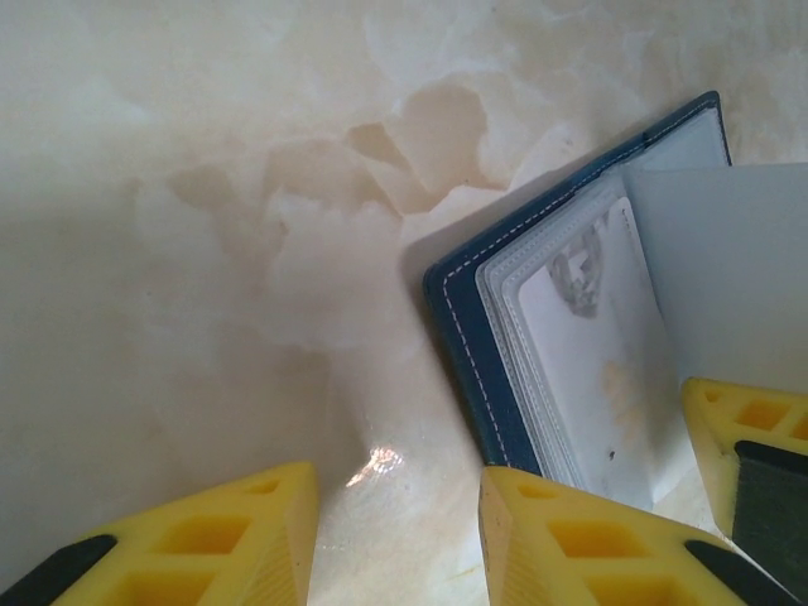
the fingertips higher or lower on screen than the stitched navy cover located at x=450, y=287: lower
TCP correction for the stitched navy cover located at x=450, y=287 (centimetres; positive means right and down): [1.1, -2.9]
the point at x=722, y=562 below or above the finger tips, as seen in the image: below
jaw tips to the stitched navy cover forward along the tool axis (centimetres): 2.8
